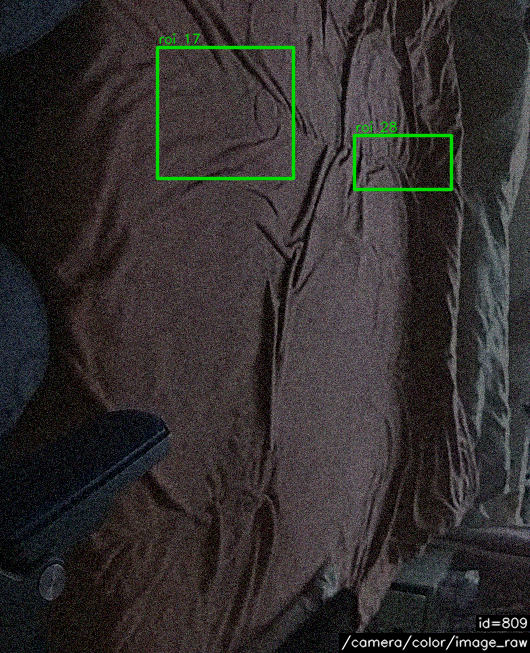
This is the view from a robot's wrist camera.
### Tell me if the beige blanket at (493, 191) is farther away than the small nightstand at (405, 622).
No

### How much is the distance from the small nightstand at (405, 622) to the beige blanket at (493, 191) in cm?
137.7 cm

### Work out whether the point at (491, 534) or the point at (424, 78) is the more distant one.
The point at (491, 534)

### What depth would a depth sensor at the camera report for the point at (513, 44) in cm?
122.6 cm

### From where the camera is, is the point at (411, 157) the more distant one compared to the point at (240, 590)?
Yes

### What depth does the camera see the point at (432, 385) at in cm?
115.8 cm

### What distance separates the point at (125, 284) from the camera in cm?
43.6 cm

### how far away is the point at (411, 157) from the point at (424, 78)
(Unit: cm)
18.1 cm

